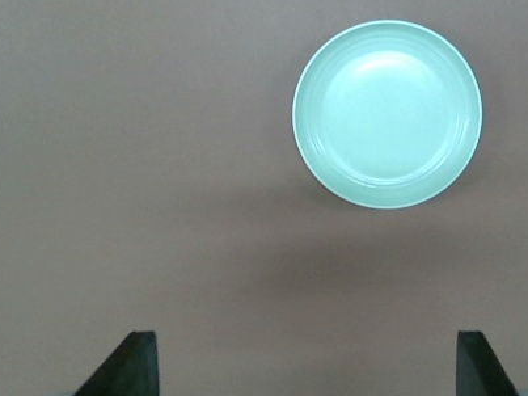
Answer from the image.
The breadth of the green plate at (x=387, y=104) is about 19.6 centimeters.
